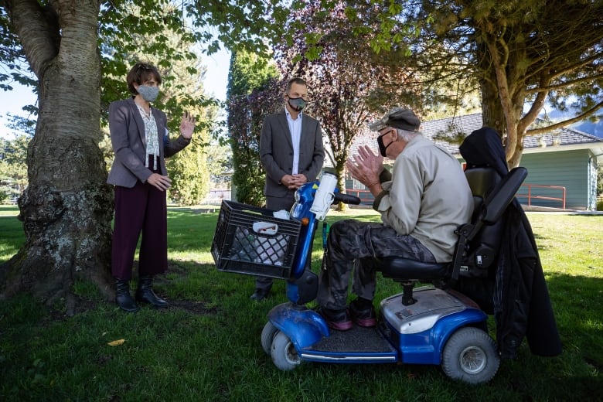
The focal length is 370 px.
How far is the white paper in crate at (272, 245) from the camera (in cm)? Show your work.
Edge pixels: (273, 212), (272, 265)
Actual size ≈ 29.4 cm
Size in the image = sqrt((273 - 272)^2 + (265 - 212)^2) = 53 px
Distance from the camera = focal length * actual size / size in the image = 370 * 29.4 / 53 = 205.2 cm
